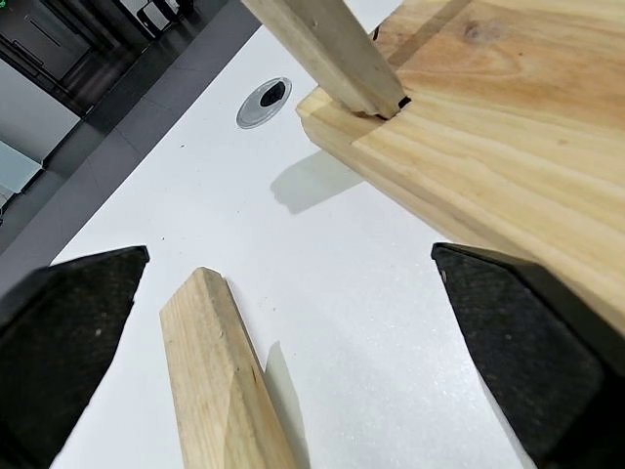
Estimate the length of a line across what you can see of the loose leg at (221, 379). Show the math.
True span ≈ 4.5 cm
Edge pixels: (173, 400), (259, 364)
Apparent span = √((259 - 173)² + (400 - 364)²) = 93 px
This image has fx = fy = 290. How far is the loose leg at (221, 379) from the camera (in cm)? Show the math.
Distance from the camera = focal length × true span / apparent span = 290 × 4.5 / 93 = 14.0 cm
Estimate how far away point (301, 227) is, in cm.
18.4
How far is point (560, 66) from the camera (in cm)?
11.5
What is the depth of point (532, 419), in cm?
6.0
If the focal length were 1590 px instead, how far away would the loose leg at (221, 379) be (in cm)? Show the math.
Distance from the camera = focal length × true span / apparent span = 1590 × 4.5 / 93 = 76.9 cm
